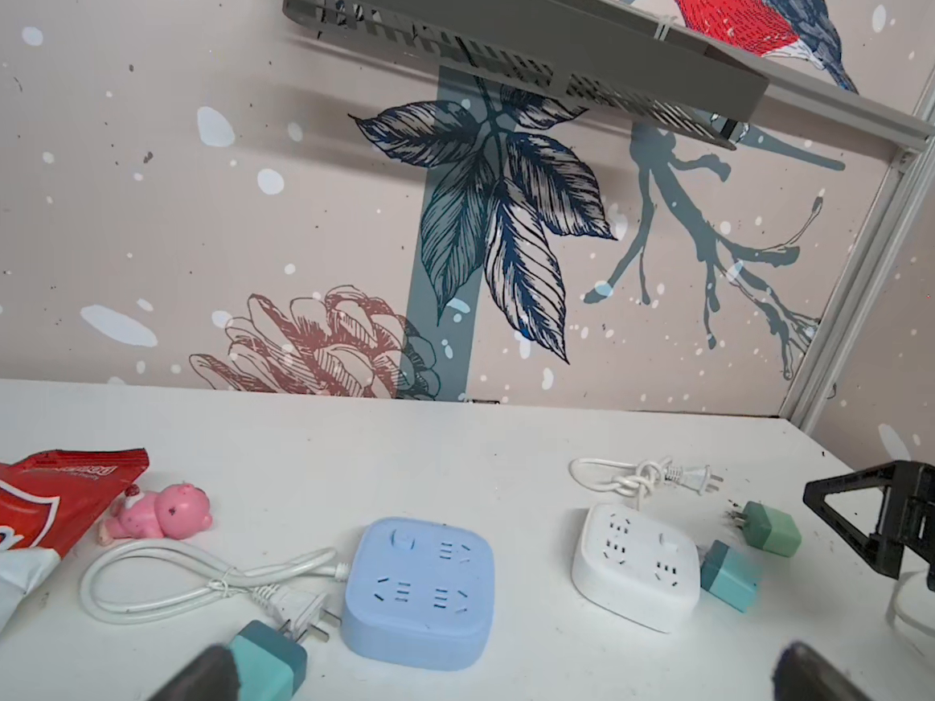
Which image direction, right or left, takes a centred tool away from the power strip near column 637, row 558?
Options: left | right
left
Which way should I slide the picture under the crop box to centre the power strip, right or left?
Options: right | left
left
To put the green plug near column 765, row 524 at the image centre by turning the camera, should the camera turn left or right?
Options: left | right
right
